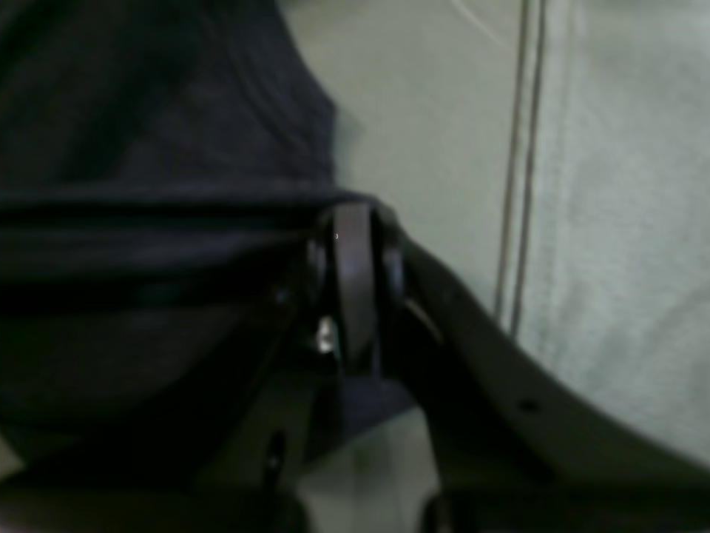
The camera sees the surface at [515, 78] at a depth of 6.0 inches.
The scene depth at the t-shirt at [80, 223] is 6.4 inches.
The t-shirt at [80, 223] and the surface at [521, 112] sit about 6.9 inches from each other.
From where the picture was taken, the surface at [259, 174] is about 6.2 inches away.
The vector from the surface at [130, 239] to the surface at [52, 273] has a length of 1.3 inches.
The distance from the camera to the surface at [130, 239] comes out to 6.3 inches.
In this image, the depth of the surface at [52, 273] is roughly 6.3 inches.
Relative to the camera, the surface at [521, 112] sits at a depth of 5.9 inches.
